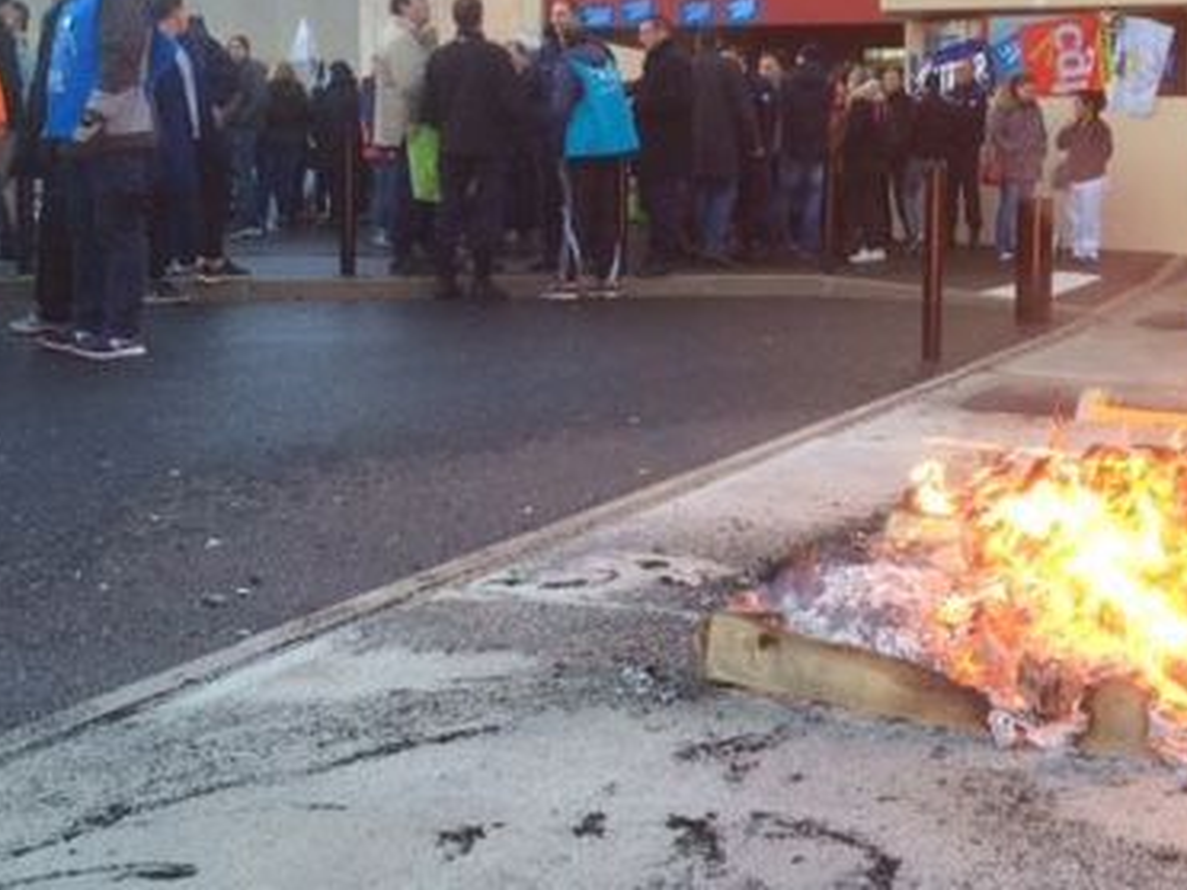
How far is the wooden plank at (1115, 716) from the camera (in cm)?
328.3
